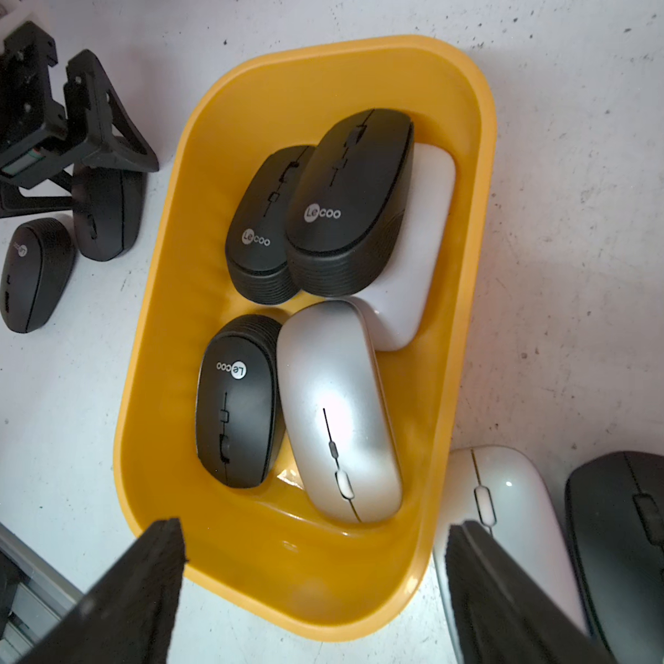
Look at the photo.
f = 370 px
Operator check: the storage box near (159, 321) left or right of TCP?
left

From where this photo was taken, how far away is the storage box near (159, 321)? (Unit: mm)
212 mm

